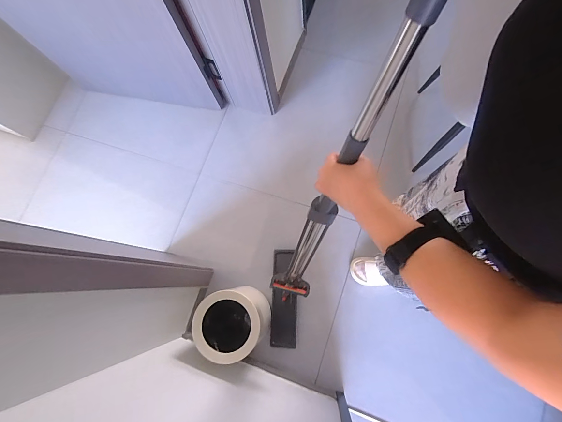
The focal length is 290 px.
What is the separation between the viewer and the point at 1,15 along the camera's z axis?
1.24m

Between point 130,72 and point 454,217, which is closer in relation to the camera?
point 454,217

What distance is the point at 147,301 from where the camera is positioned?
855 mm

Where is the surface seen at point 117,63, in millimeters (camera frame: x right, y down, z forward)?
(-825, -745, 1480)

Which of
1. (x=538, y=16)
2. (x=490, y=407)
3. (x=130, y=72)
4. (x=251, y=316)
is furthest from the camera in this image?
(x=130, y=72)

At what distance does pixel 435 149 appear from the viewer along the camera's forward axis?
1.12 meters

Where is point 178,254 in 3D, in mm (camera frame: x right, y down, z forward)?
(-496, 209, 1417)

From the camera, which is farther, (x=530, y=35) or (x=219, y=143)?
(x=219, y=143)

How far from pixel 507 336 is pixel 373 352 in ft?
3.87

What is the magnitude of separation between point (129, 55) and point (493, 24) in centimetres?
146.6

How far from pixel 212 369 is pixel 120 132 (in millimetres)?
1319

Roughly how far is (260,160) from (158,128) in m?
0.63

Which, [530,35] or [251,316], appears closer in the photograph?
[530,35]

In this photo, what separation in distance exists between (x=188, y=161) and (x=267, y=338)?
3.262 ft

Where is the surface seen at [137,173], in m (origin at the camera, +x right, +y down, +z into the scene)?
(-0.785, -0.207, 1.602)

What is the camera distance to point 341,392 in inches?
46.65

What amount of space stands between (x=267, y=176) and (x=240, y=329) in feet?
2.31

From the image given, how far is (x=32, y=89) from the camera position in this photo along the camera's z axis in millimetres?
1573

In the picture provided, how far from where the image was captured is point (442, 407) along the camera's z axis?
1194 mm

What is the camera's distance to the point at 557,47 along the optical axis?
23.4cm

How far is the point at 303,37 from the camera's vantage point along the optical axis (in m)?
1.53

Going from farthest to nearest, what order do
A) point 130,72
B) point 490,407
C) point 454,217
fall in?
point 130,72 → point 490,407 → point 454,217

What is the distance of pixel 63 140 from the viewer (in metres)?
1.70
